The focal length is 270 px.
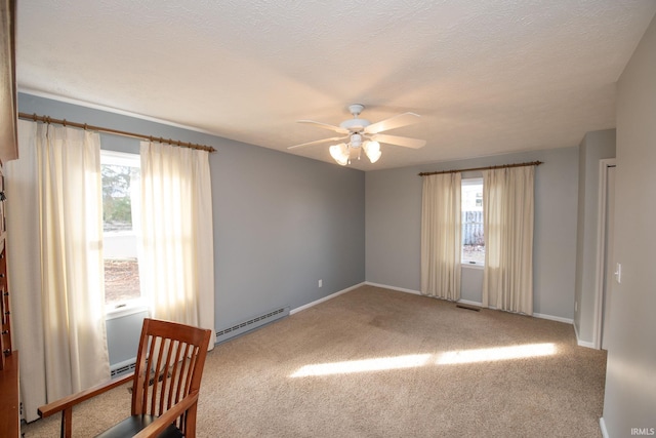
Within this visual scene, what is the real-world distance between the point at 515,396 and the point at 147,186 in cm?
376

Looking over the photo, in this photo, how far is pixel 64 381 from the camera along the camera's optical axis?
2115 millimetres

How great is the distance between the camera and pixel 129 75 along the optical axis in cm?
175

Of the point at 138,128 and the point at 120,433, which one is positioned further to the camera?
the point at 138,128

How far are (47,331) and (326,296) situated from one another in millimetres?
3497

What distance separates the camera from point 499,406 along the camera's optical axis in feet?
7.02

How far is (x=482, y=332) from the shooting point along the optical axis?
11.3 feet

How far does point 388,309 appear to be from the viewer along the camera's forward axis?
169 inches

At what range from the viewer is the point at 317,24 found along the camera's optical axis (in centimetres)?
127

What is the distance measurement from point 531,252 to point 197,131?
4709mm

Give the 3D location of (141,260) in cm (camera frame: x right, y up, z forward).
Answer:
(-178, -39, 258)

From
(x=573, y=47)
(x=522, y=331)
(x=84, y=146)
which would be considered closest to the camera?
(x=573, y=47)

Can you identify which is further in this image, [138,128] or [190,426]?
[138,128]

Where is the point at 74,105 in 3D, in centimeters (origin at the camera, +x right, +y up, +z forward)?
(-207, 93, 220)

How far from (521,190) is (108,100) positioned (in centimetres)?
496

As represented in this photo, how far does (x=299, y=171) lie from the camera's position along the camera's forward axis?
167 inches

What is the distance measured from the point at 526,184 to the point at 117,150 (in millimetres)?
5032

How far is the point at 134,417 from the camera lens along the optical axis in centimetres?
144

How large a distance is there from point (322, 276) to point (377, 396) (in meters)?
2.54

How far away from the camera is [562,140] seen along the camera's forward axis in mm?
3330

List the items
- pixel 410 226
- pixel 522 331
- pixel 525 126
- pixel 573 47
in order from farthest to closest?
pixel 410 226 → pixel 522 331 → pixel 525 126 → pixel 573 47

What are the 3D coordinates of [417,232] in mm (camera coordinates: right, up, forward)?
(1681, -250, 5047)

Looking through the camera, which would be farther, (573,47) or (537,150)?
(537,150)
